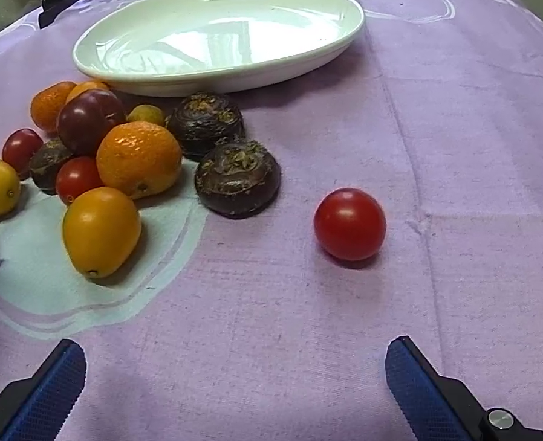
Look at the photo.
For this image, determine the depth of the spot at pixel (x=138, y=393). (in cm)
12.3 centimetres

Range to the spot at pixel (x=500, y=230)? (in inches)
6.3 inches

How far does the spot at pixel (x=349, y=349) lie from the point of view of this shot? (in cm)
13.1 centimetres

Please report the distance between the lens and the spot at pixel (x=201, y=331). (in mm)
140 millimetres

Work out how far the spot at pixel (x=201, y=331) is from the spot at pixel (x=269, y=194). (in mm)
70 millimetres

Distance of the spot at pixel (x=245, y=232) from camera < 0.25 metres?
yes

